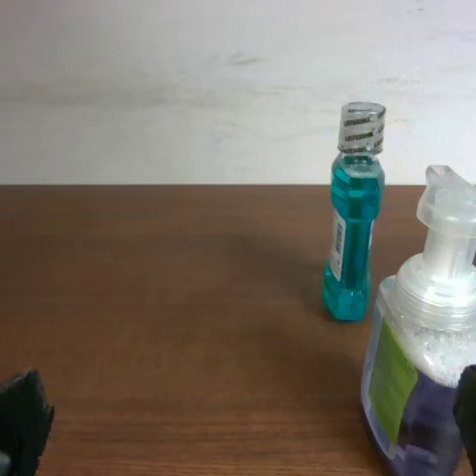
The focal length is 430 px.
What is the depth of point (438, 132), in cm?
58.3
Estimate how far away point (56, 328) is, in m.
0.360
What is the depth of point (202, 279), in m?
0.419
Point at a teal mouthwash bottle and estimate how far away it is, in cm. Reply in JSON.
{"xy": [356, 169], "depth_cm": 31.3}
